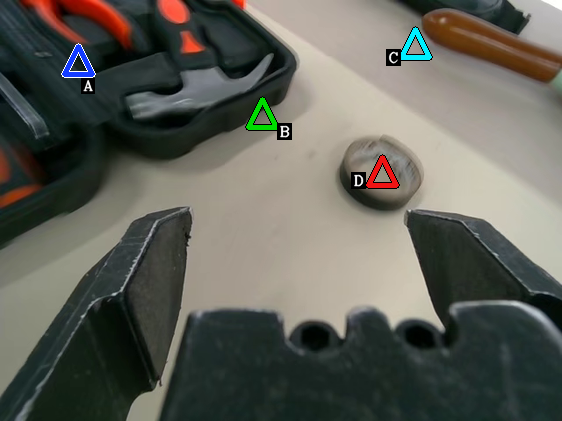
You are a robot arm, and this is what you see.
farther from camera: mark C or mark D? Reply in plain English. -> My answer is mark C.
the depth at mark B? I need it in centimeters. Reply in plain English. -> 25.0 centimetres from the camera.
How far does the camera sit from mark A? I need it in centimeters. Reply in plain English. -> Looks like 21.3 centimetres.
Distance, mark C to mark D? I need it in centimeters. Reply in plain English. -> It comes to 20.9 centimetres.
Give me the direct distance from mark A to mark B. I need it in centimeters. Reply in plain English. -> I'd say 12.0 centimetres.
